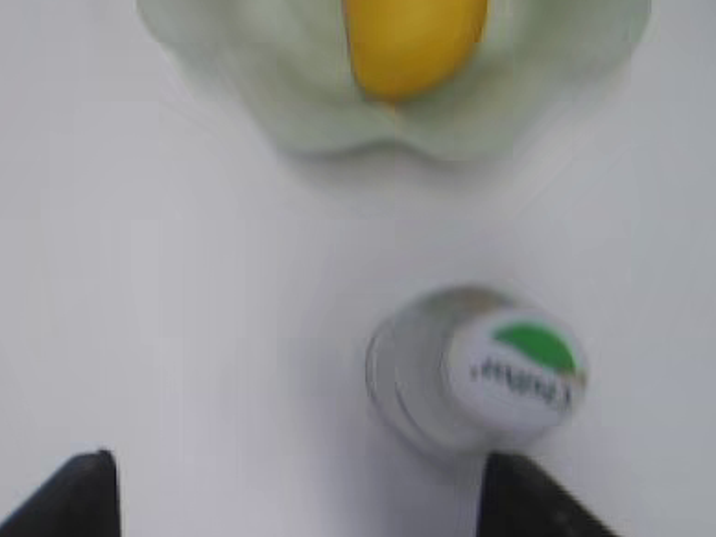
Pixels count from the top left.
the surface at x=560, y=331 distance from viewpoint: 22.5cm
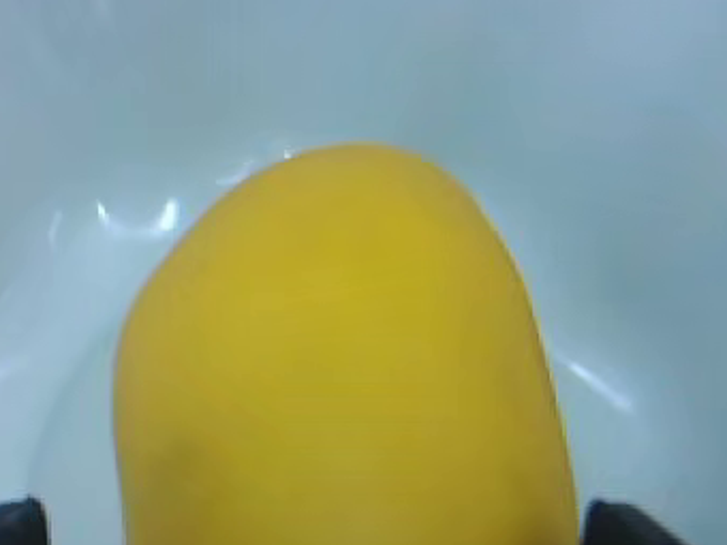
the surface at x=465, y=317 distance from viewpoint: 13.8cm
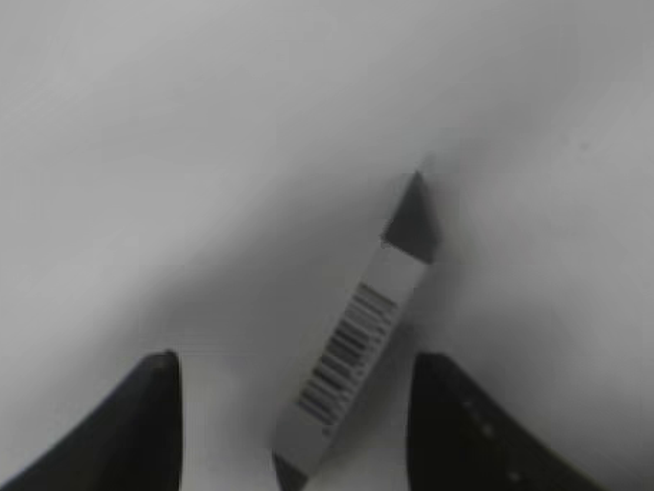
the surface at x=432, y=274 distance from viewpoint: 13.6cm
